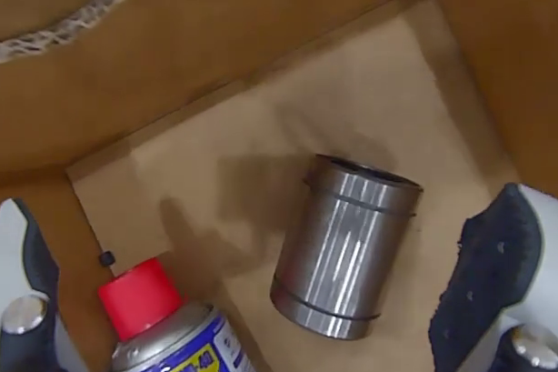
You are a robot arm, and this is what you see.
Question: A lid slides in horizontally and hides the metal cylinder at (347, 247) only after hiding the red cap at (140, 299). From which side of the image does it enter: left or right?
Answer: left

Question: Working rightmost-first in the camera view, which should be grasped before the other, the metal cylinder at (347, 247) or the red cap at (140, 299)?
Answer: the metal cylinder

